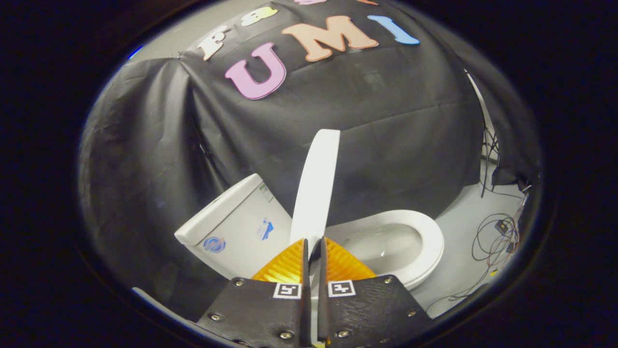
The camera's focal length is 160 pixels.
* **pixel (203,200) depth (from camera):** 567 mm
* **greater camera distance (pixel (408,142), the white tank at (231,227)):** Pixel (408,142)
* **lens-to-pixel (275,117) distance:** 676 mm
